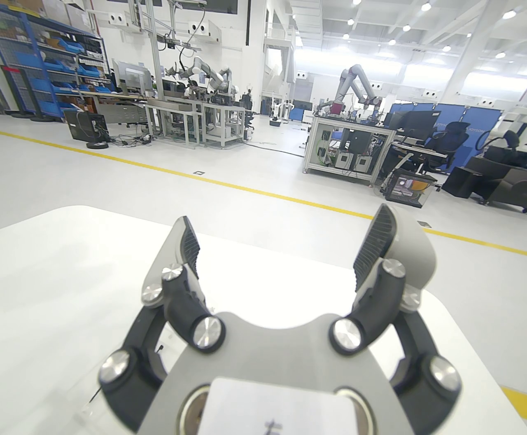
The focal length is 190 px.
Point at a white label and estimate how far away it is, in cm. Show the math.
Position in the image: (239, 407)
Edges: (205, 406), (353, 406)
Size in pixels = 353 − 205 = 148 px
Actual size ≈ 3.5 cm
Distance from the camera = focal length × actual size / size in pixels = 190 × 3.5 / 148 = 4.5 cm
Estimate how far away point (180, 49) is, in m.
3.643
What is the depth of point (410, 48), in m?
5.500
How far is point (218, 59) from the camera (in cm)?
572.5
